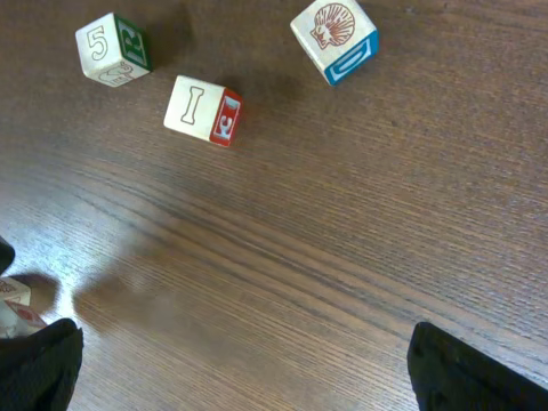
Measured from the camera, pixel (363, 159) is 0.209 m away.
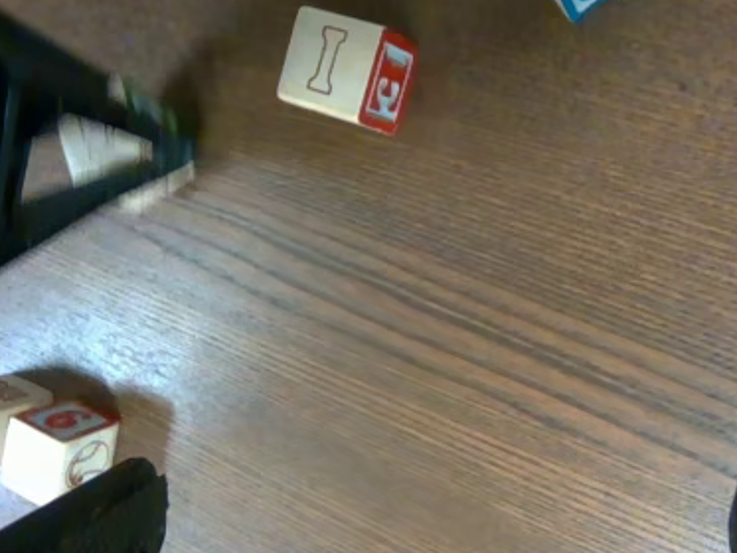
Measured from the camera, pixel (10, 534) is 0.075 m away.
